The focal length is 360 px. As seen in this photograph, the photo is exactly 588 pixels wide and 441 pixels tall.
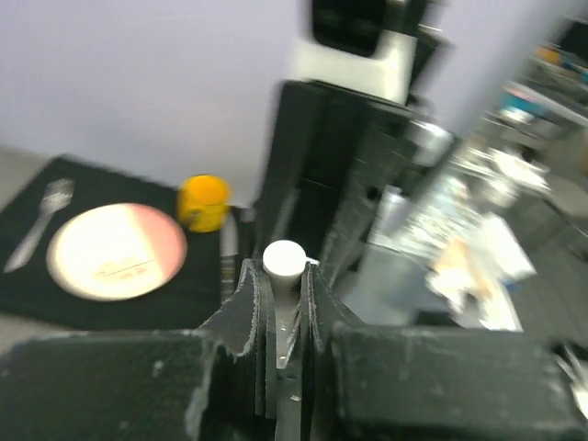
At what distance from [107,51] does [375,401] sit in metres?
0.737

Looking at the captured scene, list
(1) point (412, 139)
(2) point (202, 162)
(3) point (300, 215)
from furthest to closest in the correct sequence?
(2) point (202, 162), (3) point (300, 215), (1) point (412, 139)

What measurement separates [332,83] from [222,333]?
138 millimetres

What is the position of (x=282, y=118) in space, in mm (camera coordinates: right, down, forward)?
(-5, -46, 159)

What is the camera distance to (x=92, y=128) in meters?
0.720

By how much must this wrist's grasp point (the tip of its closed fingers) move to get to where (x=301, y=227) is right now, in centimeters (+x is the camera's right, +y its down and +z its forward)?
(0.7, -1.6, 4.8)

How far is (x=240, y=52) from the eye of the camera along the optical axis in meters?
0.612

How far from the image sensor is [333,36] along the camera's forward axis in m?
0.162

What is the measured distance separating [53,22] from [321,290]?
0.713 m

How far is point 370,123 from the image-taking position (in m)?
0.159

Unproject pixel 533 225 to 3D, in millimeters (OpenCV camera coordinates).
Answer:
(1736, 23, 2600)

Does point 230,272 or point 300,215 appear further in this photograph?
point 230,272

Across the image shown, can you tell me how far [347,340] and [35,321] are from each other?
628 millimetres

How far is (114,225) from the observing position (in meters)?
0.656

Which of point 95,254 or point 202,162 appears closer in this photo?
point 95,254

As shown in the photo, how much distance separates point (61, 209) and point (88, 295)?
0.646 ft

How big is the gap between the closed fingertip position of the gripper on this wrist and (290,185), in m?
0.037

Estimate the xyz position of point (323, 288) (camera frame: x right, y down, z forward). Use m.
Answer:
(0.009, 0.019, 0.107)

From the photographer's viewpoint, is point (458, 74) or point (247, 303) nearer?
point (247, 303)

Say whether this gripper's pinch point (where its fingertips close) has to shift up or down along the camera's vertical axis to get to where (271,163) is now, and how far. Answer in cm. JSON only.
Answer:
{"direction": "up", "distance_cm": 4.5}

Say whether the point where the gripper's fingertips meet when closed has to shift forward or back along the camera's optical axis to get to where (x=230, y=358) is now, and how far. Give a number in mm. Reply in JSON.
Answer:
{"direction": "back", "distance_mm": 105}

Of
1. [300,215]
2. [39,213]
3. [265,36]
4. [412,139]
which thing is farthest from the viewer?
[39,213]

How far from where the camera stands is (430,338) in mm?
34

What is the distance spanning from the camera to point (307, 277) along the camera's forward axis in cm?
11.7

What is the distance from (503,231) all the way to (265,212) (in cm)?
75.0

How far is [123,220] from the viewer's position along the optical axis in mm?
667

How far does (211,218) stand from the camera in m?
0.699
